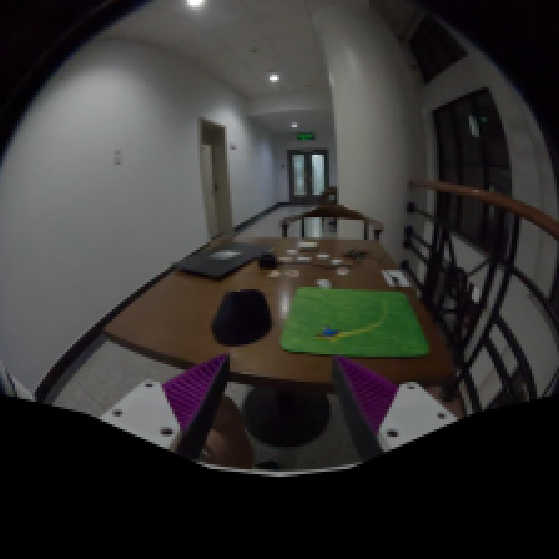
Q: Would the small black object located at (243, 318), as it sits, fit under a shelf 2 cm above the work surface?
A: No
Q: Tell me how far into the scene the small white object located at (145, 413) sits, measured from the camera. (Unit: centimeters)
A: It's roughly 6.7 cm from the lens.
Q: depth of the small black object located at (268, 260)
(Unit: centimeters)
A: Depth: 61.9 cm.
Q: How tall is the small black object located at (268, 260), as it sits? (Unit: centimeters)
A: It stands 2.7 cm high.
